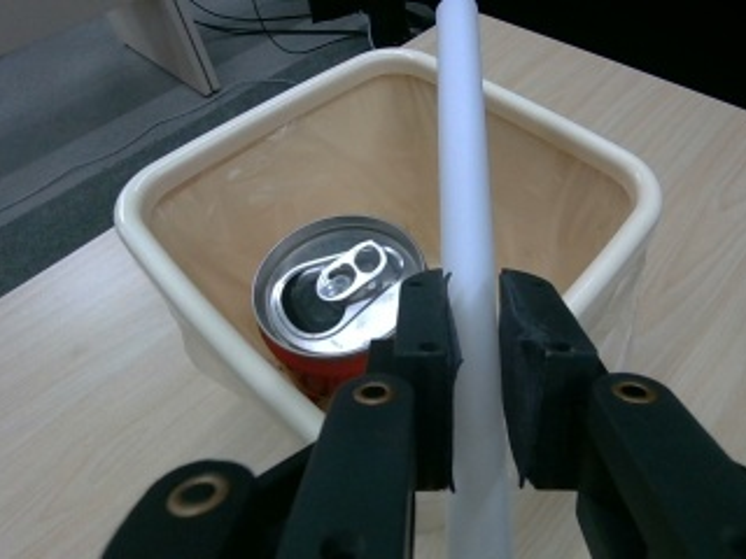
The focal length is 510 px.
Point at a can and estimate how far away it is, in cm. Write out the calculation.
Location: (336, 269)
Edges: (269, 345), (411, 239)
Span in the image = sqrt((411 - 269)**2 + (345 - 239)**2) = 177 px
Physical span ~ 5.3 cm
Depth = focal length * physical span / span in the image = 510 * 5.3 / 177 = 15.3 cm
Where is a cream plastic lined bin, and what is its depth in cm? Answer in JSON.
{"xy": [325, 154], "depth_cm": 24.8}
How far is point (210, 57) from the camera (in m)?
1.695
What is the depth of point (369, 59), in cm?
23.7
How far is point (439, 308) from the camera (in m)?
0.092
